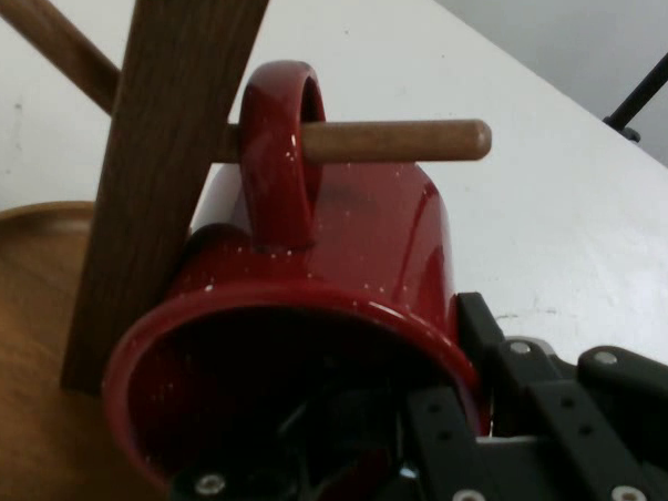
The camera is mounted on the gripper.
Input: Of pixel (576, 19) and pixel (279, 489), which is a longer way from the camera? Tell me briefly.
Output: Pixel (576, 19), by depth.
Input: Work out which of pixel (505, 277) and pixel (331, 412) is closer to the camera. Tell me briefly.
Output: Pixel (331, 412) is the nearer one.
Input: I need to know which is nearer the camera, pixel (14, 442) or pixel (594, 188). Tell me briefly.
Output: That would be pixel (14, 442).
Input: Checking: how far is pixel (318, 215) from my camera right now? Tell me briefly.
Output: Pixel (318, 215) sits about 159 millimetres away.
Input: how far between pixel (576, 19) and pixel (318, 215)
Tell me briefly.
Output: They're about 843 millimetres apart.
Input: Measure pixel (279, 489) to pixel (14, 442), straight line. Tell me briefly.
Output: roughly 146 millimetres
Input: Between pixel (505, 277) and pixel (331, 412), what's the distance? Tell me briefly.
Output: approx 281 millimetres
